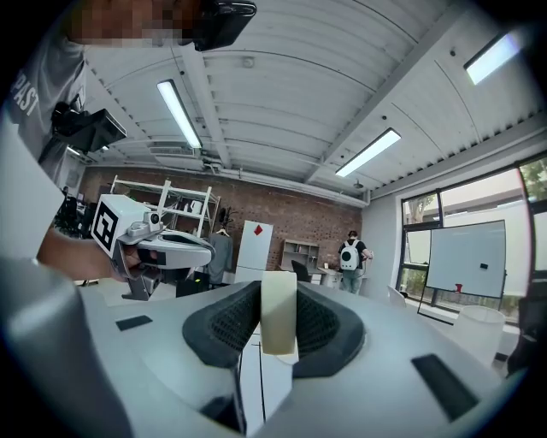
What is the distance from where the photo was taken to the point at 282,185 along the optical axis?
2905 millimetres

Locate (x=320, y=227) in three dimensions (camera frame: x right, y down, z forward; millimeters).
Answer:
(1186, 169, 3158)

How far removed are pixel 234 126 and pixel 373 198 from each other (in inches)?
141.68

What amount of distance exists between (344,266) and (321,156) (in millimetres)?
2113

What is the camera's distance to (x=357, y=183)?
7.119 feet

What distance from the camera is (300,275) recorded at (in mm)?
1890

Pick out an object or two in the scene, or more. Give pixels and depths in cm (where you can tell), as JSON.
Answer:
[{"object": "whiteboard", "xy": [466, 257]}, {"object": "white cabinet", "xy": [255, 248], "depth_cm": 231.0}, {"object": "brick wall", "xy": [282, 214], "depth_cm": 308.5}, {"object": "white backpack", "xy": [349, 254], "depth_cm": 215.2}]

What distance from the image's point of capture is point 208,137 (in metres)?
2.049

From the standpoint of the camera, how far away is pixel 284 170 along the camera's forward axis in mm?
2977

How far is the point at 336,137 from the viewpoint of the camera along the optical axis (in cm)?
165.1

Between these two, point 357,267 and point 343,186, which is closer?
point 357,267

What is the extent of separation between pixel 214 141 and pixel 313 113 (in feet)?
5.302

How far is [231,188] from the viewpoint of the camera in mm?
3005

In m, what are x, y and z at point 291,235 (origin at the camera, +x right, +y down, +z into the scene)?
(0.423, 0.343, 3.047)

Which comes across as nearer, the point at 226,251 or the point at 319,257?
the point at 226,251

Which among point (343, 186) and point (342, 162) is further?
point (343, 186)

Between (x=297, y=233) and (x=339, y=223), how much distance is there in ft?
4.093

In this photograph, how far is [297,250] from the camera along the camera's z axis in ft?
9.561
